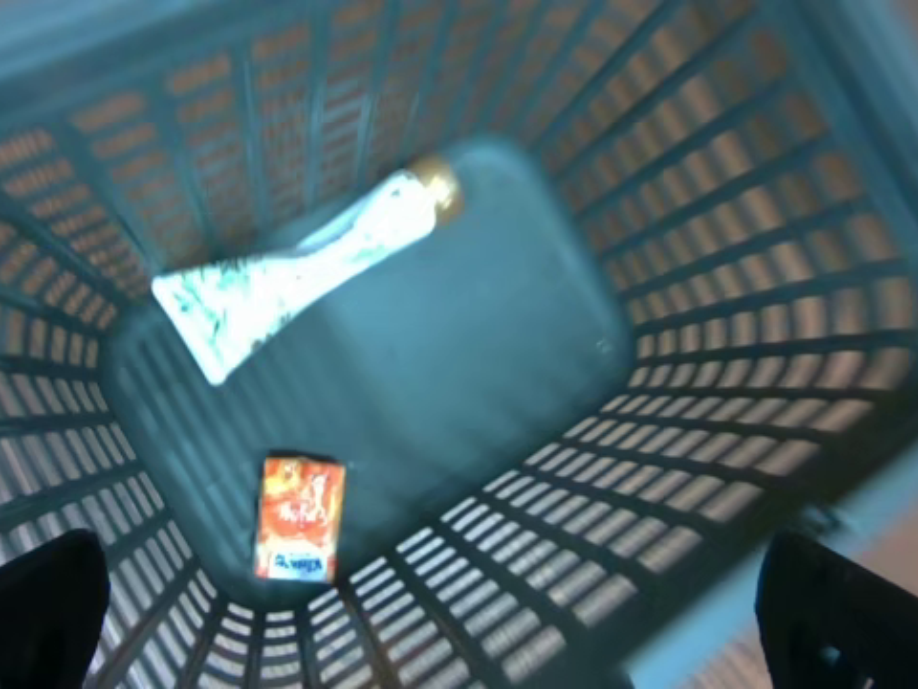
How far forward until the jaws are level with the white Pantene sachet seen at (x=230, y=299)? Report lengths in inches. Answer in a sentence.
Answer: Projected onto the approach axis, the distance from the fingertips to the white Pantene sachet seen at (x=230, y=299) comes to 11.5 in.
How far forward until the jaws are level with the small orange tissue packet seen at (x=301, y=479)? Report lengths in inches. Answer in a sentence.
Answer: Projected onto the approach axis, the distance from the fingertips to the small orange tissue packet seen at (x=301, y=479) comes to 9.8 in.
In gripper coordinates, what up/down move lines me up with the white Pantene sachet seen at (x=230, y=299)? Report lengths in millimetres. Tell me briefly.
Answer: Move 73 mm down.
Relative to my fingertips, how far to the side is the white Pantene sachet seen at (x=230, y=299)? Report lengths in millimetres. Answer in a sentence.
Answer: Relative to the jaws, the side-to-side position of the white Pantene sachet seen at (x=230, y=299) is 120 mm left.
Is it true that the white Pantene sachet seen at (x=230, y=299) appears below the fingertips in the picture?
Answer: No.
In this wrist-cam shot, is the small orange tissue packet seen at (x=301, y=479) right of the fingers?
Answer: no
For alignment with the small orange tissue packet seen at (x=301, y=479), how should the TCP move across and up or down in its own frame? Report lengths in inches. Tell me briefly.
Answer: The gripper should go 3.0 in left and 7.0 in down.
